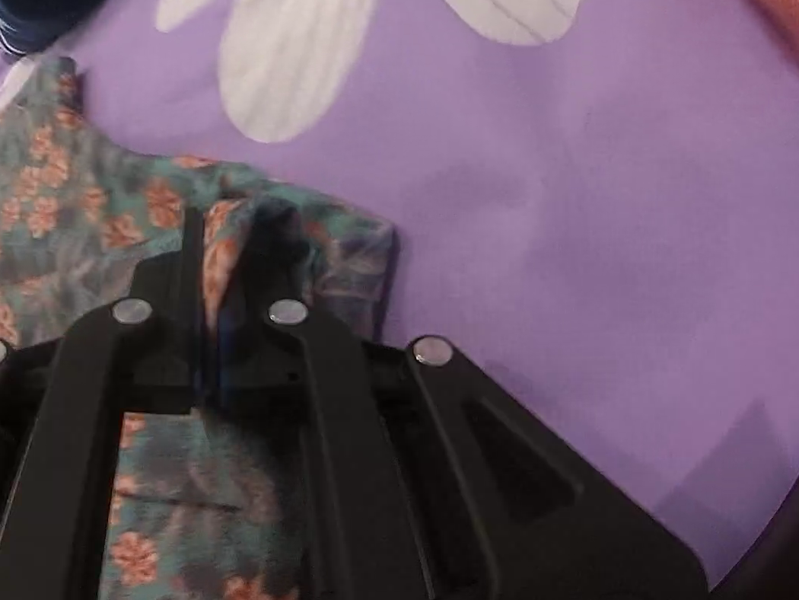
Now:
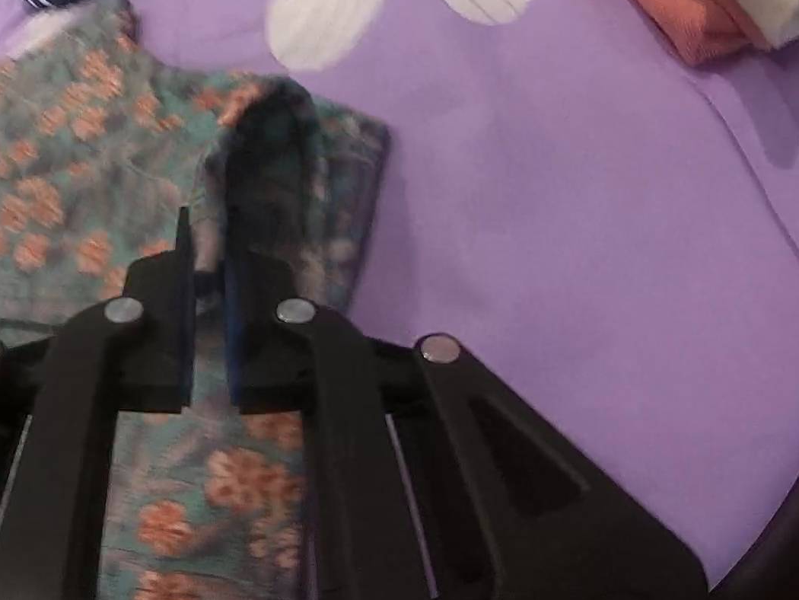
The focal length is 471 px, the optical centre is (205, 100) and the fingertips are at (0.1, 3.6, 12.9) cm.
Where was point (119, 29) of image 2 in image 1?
[59, 100]
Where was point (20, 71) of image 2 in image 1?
out of view
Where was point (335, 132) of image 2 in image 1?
[324, 242]
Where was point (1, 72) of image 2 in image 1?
out of view
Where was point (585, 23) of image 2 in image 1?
[669, 25]
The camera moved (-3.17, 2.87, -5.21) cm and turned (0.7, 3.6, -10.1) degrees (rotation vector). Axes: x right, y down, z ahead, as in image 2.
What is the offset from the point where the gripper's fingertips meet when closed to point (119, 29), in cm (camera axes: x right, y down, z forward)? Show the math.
Match in image 1: (59, 100)
Lens distortion: small
Without the rotation = (59, 100) rotated by (-0.7, -3.6, 10.1) degrees = (28, 77)
Shift in x = 28 − 119 = -91 px
Pixels from centre = 28 − 205 = -177 px
Depth = (focal length × move right − pixels from centre × move ahead) / shift = (471 × (-3.17) − (-177) × (-5.21)) / (-91) = (-1493.07 − 922.17) / (-91) = -2415.24 / (-91) = 26.5 cm
Right of the camera = (x − centre x) × depth / focal length = (119 − 205) × 26.5 / 471 = -4.8 cm
Down from the camera = (y − centre y) × depth / focal length = (29 − 100) × 26.5 / 471 = -4.0 cm
From the fingertips = (right, down, depth) − fingertips = (-4.8, -4.0, 26.5) − (0.1, 3.6, 12.9) = (-4.9, -7.6, 13.6) cm
Is that point where the fingertips would close? no
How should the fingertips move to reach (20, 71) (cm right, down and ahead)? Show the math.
Match in image 1: out of view, so can't triangulate
Depth by eye ≈ 30.8 cm
Right of the camera ≈ -12.9 cm
Down from the camera ≈ -2.0 cm
From the fingertips = (right, down, depth) − fingertips = (-12.9, -2.0, 30.8) − (0.1, 3.6, 12.9) = (-13.0, -5.6, 17.9) cm
Is that point where the fingertips would close? no
